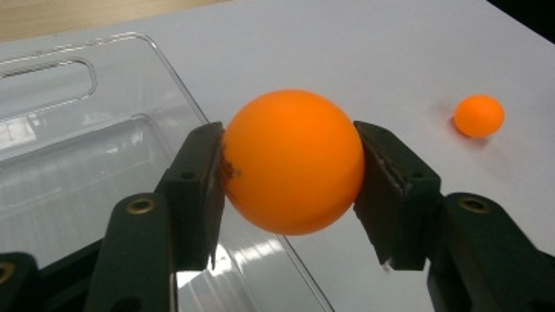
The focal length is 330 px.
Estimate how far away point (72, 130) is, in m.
0.241
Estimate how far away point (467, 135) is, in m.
0.313
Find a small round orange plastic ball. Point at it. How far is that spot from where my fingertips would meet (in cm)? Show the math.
Where the fingertips would meet: at (283, 150), depth ≈ 11.4 cm
Small round orange plastic ball: at (479, 117), depth ≈ 29.9 cm
Forward = object depth − fingertip depth = 29.9 − 11.4 = 18.5 cm
Right of the fingertips ≈ 19.4 cm
Down from the fingertips ≈ -1.8 cm
Total distance = √(forward² + right² + down²) = √(18.5² + 19.4² + (-1.8)²) = 26.9 cm
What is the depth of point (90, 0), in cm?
36.7
